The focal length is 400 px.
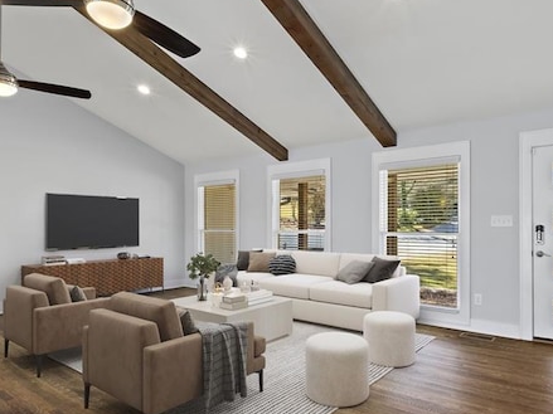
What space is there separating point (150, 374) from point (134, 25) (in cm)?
216

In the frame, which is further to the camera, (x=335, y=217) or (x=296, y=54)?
(x=335, y=217)

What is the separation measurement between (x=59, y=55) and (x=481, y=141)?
5.42m

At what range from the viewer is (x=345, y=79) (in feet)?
14.0

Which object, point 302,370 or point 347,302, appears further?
point 347,302

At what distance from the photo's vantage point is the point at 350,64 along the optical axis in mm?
4284

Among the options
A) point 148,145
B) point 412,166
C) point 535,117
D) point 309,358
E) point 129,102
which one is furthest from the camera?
point 148,145

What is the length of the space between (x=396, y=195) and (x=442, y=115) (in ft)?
4.01

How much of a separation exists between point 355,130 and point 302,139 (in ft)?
3.04

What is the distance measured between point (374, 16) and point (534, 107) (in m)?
2.11

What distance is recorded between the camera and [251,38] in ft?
14.0

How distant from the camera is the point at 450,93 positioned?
14.3 ft

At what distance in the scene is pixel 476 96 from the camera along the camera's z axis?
427 cm

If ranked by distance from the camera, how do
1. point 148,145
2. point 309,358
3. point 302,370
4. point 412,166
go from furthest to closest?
point 148,145, point 412,166, point 302,370, point 309,358

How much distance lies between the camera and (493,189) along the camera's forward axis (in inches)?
177

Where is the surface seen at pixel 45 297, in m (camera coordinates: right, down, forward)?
(-2.03, 0.81, 3.70)

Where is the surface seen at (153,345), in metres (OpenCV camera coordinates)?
(-0.72, 0.81, 2.40)

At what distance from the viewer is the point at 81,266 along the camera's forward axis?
6.25 meters

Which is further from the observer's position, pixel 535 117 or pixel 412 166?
pixel 412 166

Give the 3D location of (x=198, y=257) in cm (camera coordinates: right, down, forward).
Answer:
(-80, 53, 427)

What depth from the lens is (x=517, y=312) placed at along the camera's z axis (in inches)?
169

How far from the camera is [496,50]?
3601mm

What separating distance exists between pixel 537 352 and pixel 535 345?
0.28 metres
